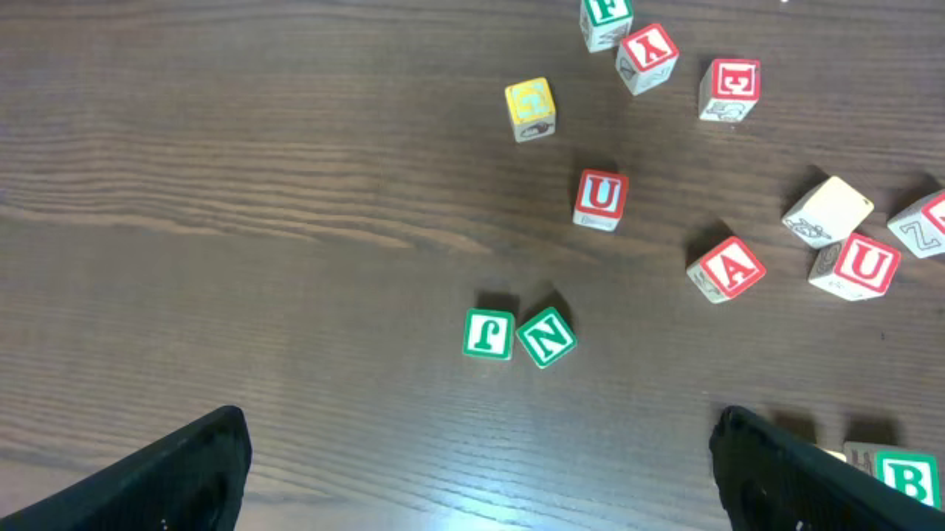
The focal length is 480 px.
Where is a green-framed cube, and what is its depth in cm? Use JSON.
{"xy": [907, 469], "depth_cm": 26.3}
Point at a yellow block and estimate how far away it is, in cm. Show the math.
Location: (529, 101)
Edge pixels: (508, 107), (549, 95)
Span in pixels = sqrt((549 - 508)^2 + (107 - 95)^2) = 43 px
True span: about 3.0 cm
Depth = focal length * true span / span in pixels = 480 * 3.0 / 43 = 33.5 cm
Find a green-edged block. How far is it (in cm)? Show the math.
Location: (547, 337)
Edge pixels: (533, 318), (560, 356)
Span in pixels = sqrt((560 - 533)^2 + (356 - 318)^2) = 47 px
True span: about 2.9 cm
Depth = focal length * true span / span in pixels = 480 * 2.9 / 47 = 29.6 cm
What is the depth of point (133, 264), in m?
0.39
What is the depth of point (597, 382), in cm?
32.3
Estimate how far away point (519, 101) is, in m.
0.34
